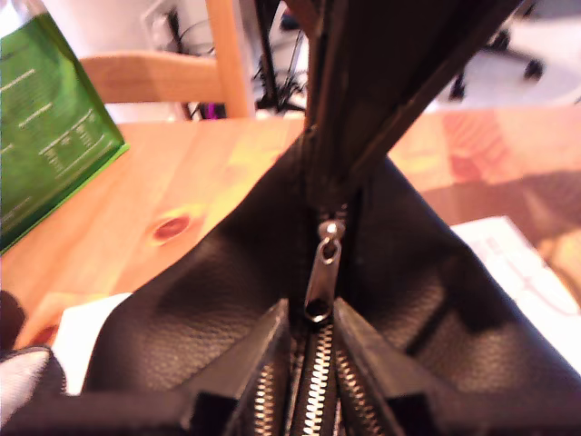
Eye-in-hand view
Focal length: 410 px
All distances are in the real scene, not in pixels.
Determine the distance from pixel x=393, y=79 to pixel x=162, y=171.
~12.0 inches

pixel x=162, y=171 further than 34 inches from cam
no

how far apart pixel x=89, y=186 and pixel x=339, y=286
~12.8 inches

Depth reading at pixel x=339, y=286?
~4.9 inches

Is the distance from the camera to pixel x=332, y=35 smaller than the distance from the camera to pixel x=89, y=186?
yes

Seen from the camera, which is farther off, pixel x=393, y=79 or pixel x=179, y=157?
pixel x=179, y=157

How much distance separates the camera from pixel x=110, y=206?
~13.8 inches

